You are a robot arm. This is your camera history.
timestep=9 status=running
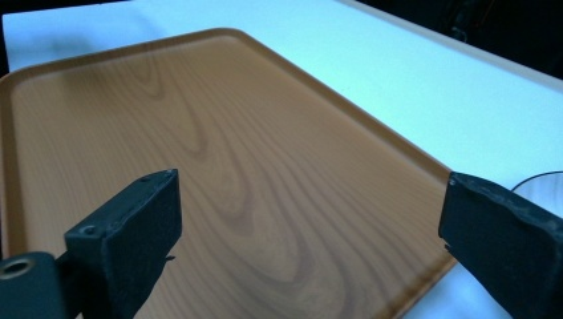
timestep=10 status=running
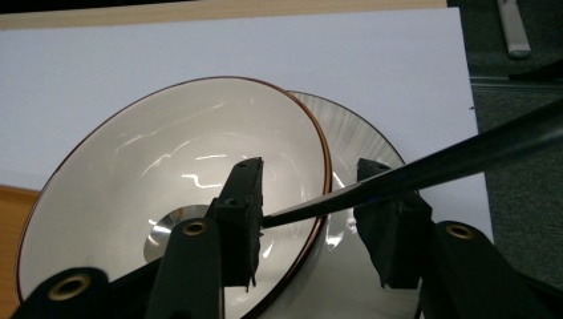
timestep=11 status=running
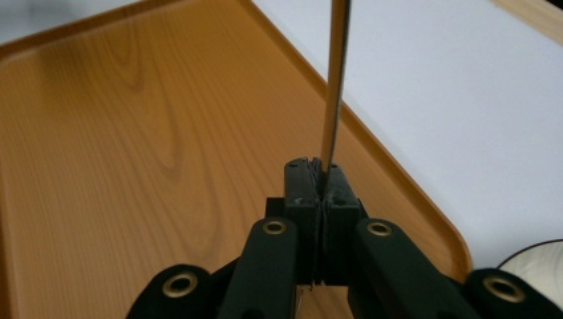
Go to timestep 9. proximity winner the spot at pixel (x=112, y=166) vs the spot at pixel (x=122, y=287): spot at pixel (x=122, y=287)
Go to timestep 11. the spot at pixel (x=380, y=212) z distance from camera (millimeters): 202
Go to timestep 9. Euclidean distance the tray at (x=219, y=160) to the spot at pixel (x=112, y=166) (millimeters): 81
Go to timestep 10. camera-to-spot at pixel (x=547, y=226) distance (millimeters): 780
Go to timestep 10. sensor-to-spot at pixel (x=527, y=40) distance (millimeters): 1166
